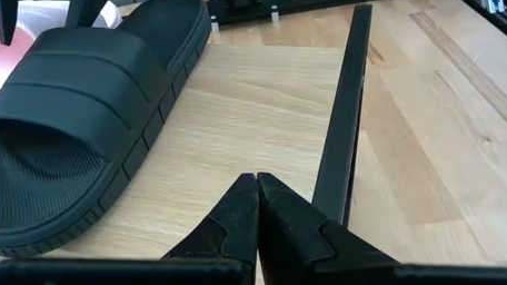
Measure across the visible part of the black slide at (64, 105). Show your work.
Actual size ~ 9.1 cm
Edge pixels: (13, 71), (144, 159)
Apparent size = sqrt((144 - 13)**2 + (159 - 71)**2) = 158 px
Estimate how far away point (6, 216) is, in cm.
16.7
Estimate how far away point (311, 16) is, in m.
0.623
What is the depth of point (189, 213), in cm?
18.5
